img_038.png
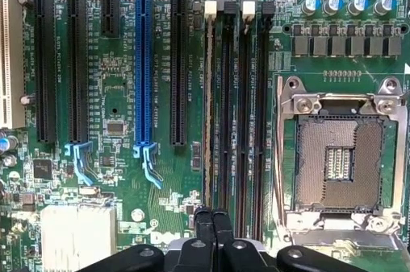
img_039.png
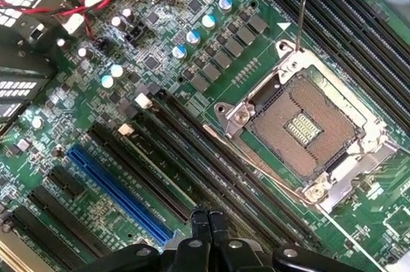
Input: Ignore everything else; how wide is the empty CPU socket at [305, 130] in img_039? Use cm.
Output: about 5.8 cm
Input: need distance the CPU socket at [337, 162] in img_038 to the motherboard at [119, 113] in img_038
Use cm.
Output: about 13.5 cm
